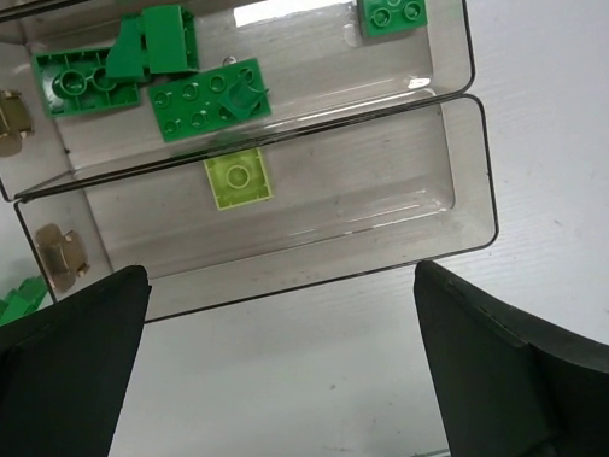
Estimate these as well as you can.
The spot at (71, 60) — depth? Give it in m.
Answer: 0.242 meters
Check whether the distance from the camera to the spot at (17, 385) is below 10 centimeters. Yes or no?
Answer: yes
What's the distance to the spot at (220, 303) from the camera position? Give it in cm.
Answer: 30.1 centimeters
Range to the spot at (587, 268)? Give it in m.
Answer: 0.317 meters
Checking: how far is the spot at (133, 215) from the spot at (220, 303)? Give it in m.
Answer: 0.077 meters
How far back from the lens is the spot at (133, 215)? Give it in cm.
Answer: 29.1 centimeters
